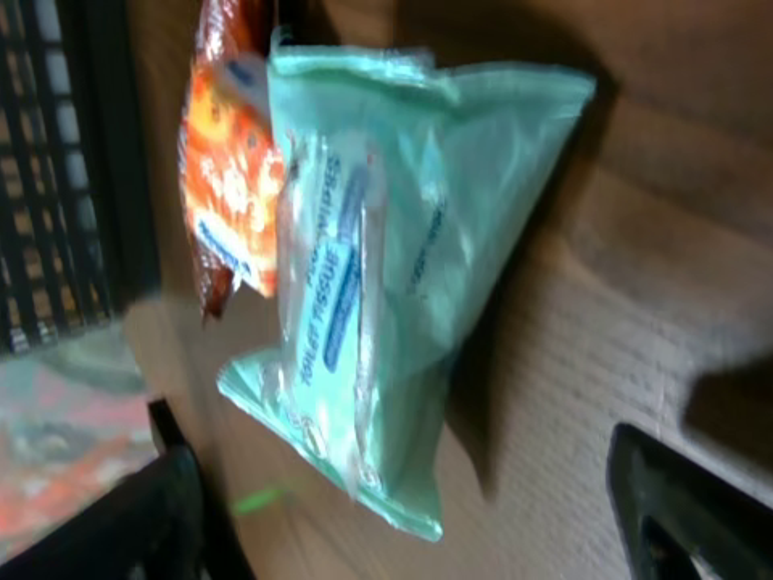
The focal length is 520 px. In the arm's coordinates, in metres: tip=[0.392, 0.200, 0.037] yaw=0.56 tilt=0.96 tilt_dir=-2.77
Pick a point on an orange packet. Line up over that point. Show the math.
Orange packet: at (234, 178)
Where the gripper would land: (555, 405)
Error right in the image ≈ -0.104 m
Error up in the image ≈ 0.047 m
Image right, in the arm's axes = (cos(yaw), sin(yaw)) = (cos(0.56), sin(0.56)) = (0.847, 0.531)
Image up, in the arm's axes = (-sin(yaw), cos(yaw)) = (-0.531, 0.847)
Move = error right × image right + error up × image up = -0.104 × (0.847, 0.531) + 0.047 × (-0.531, 0.847) = (-0.113, -0.015) m
Target = tip + move = (0.392, 0.200) + (-0.113, -0.015) = (0.279, 0.185) m
Distance to move = √((-0.113)² + (-0.015)²) = 0.114 m
Lined up before moving (within 0.02 m)? 0.114 ≥ 0.02, so no
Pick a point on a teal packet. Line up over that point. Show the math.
Teal packet: at (393, 276)
Where the gripper would land: (555, 405)
Error right in the image ≈ -0.018 m
Error up in the image ≈ 0.032 m
Image right, in the arm's axes = (cos(yaw), sin(yaw)) = (cos(0.56), sin(0.56)) = (0.847, 0.531)
Image up, in the arm's axes = (-sin(yaw), cos(yaw)) = (-0.531, 0.847)
Move = error right × image right + error up × image up = -0.018 × (0.847, 0.531) + 0.032 × (-0.531, 0.847) = (-0.032, 0.018) m
Target = tip + move = (0.392, 0.200) + (-0.032, 0.018) = (0.360, 0.218) m
Distance to move = √((-0.032)² + 0.018²) = 0.037 m
Lined up before moving (within 0.02 m)? 0.037 ≥ 0.02, so no
